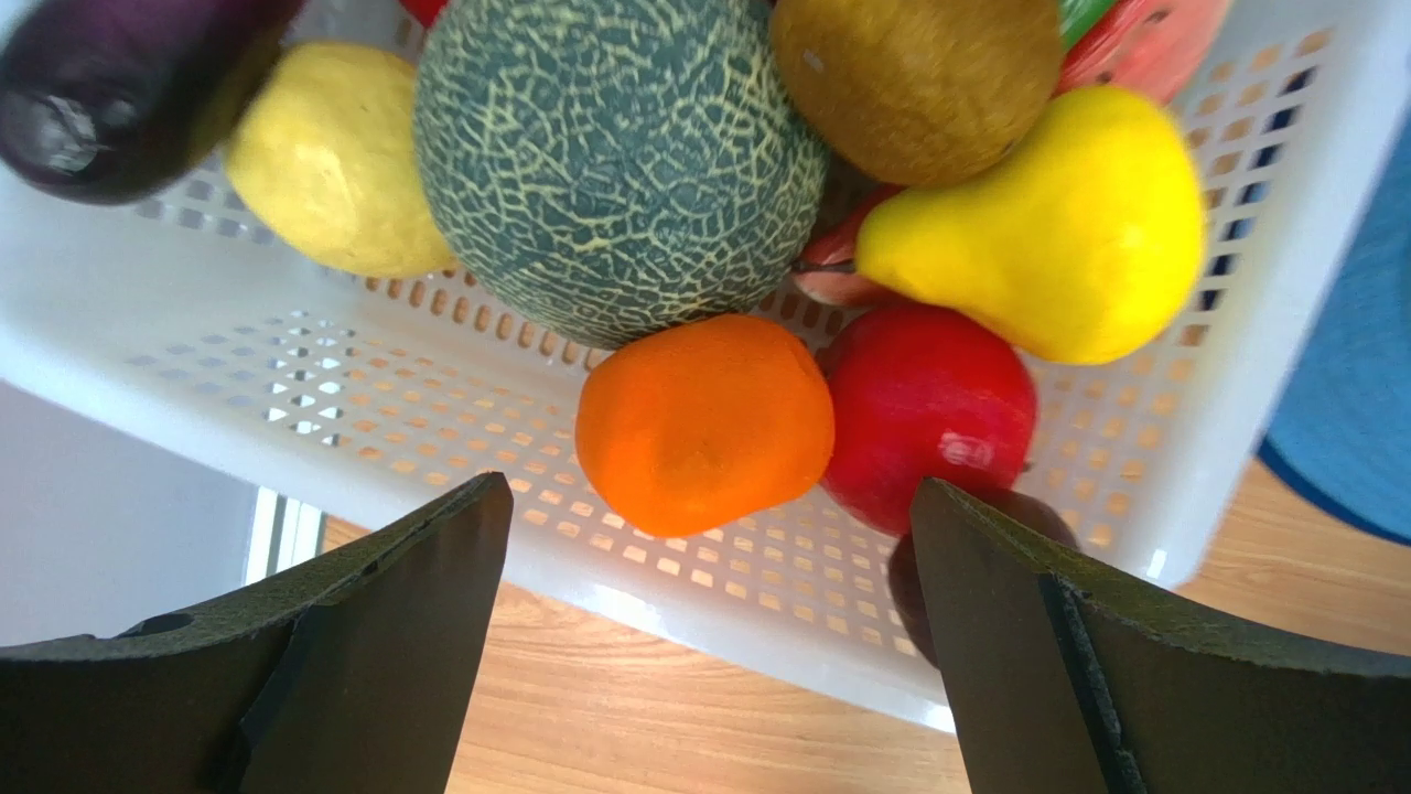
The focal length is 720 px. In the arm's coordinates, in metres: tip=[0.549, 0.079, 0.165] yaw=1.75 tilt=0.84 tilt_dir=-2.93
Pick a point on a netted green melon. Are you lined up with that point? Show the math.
Netted green melon: pixel (616, 158)
Where the gripper would land, going straight down: (716, 476)
Gap right in the image ≈ -0.020 m
Gap up in the image ≈ 0.070 m
Image right, in the arm's axes = (cos(yaw), sin(yaw)) = (cos(1.75), sin(1.75)) = (-0.178, 0.984)
Image up, in the arm's axes = (-sin(yaw), cos(yaw)) = (-0.984, -0.178)
Move = gap right × image right + gap up × image up = -0.020 × (-0.178, 0.984) + 0.070 × (-0.984, -0.178) = (-0.065, -0.032) m
Goal = tip + move = (0.549, 0.079) + (-0.065, -0.032) = (0.484, 0.047) m
Distance to move = √((-0.065)² + (-0.032)²) = 0.072 m
Lined up (within 0.02 m)? 0.072 ≥ 0.02, so no
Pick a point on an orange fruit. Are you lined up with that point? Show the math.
Orange fruit: pixel (706, 425)
Where the gripper would land, going straight down: (716, 476)
Gap right in the image ≈ -0.003 m
Gap up in the image ≈ 0.013 m
Image right, in the arm's axes = (cos(yaw), sin(yaw)) = (cos(1.75), sin(1.75)) = (-0.178, 0.984)
Image up, in the arm's axes = (-sin(yaw), cos(yaw)) = (-0.984, -0.178)
Move = gap right × image right + gap up × image up = -0.003 × (-0.178, 0.984) + 0.013 × (-0.984, -0.178) = (-0.012, -0.005) m
Goal = tip + move = (0.549, 0.079) + (-0.012, -0.005) = (0.537, 0.074) m
Distance to move = √((-0.012)² + (-0.005)²) = 0.013 m
Lined up (within 0.02 m)? 0.013 < 0.02, so yes
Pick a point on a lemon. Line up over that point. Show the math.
Lemon: pixel (333, 158)
Where the gripper would land, going straight down: (716, 476)
Gap right in the image ≈ -0.106 m
Gap up in the image ≈ 0.083 m
Image right, in the arm's axes = (cos(yaw), sin(yaw)) = (cos(1.75), sin(1.75)) = (-0.178, 0.984)
Image up, in the arm's axes = (-sin(yaw), cos(yaw)) = (-0.984, -0.178)
Move = gap right × image right + gap up × image up = -0.106 × (-0.178, 0.984) + 0.083 × (-0.984, -0.178) = (-0.063, -0.119) m
Goal = tip + move = (0.549, 0.079) + (-0.063, -0.119) = (0.486, -0.040) m
Distance to move = √((-0.063)² + (-0.119)²) = 0.135 m
Lined up before the move (within 0.02 m)? 0.135 ≥ 0.02, so no
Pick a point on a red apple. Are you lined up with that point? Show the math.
Red apple: pixel (924, 411)
Where the gripper would land, going straight down: (716, 476)
Gap right in the image ≈ 0.058 m
Gap up in the image ≈ 0.015 m
Image right, in the arm's axes = (cos(yaw), sin(yaw)) = (cos(1.75), sin(1.75)) = (-0.178, 0.984)
Image up, in the arm's axes = (-sin(yaw), cos(yaw)) = (-0.984, -0.178)
Move = gap right × image right + gap up × image up = 0.058 × (-0.178, 0.984) + 0.015 × (-0.984, -0.178) = (-0.025, 0.054) m
Goal = tip + move = (0.549, 0.079) + (-0.025, 0.054) = (0.524, 0.133) m
Distance to move = √((-0.025)² + 0.054²) = 0.060 m
Lined up (within 0.02 m)? 0.060 ≥ 0.02, so no
